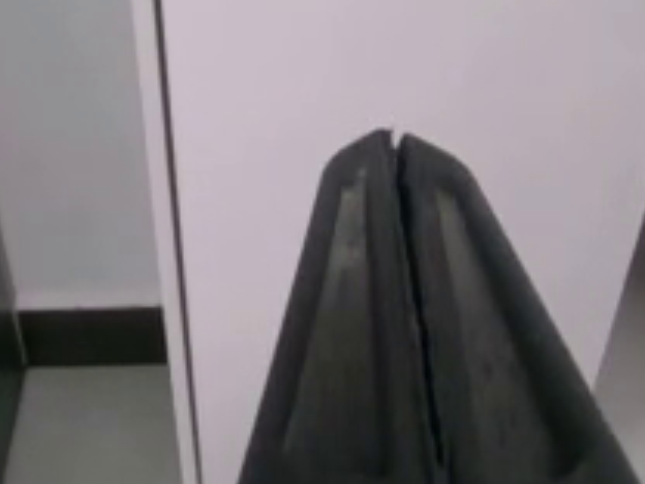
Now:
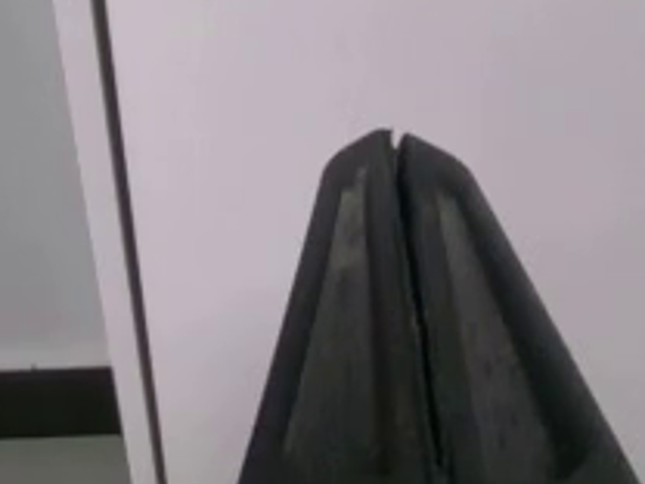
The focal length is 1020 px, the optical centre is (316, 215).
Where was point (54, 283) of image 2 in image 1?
[96, 239]
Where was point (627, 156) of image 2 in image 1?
[477, 130]
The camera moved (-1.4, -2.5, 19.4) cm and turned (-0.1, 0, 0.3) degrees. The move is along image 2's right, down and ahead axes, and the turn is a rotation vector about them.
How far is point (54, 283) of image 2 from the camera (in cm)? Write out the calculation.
Same point in image 1: (96, 239)
Lens distortion: small
Corrected for the turn = (96, 239) rotated by (0.1, 0, -0.3) degrees = (96, 238)
Parallax in y = 238 - 283 = -45 px
Pixels from centre = 238 - 215 = 23 px
Depth = (focal length * move down - pixels from centre * move ahead) / parallax = (1020 * (-2.5) - 23 * 19.4) / (-45) = (-2550 - 446.2) / (-45) = -2996.2 / (-45) = 66.6 cm
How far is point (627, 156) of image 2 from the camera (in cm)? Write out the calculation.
Same point in image 1: (477, 130)
Lens distortion: small
Corrected for the turn = (477, 130) rotated by (0.1, 0, -0.3) degrees = (477, 127)
Parallax in x = 477 - 627 = -150 px
Pixels from centre = 477 - 316 = 161 px
Depth = (focal length * move right - pixels from centre * move ahead) / parallax = (1020 * (-1.4) - 161 * 19.4) / (-150) = (-1428 - 3123.4) / (-150) = -4551.4 / (-150) = 30.3 cm
